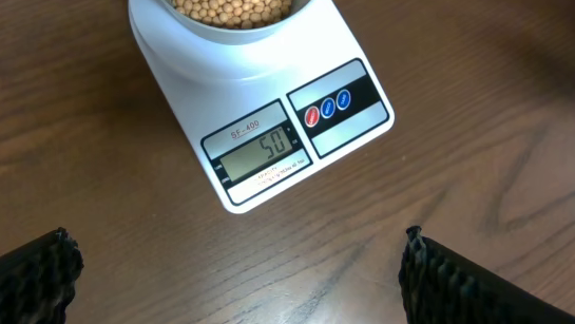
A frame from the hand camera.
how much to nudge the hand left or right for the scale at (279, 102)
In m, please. Right 0.027 m.
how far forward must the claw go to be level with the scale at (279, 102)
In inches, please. 6.7 in.
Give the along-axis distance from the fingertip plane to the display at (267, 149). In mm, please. 152 mm.
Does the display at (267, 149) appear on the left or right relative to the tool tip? Right.
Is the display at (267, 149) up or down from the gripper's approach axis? Down.
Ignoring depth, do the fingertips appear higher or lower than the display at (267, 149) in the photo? Lower.
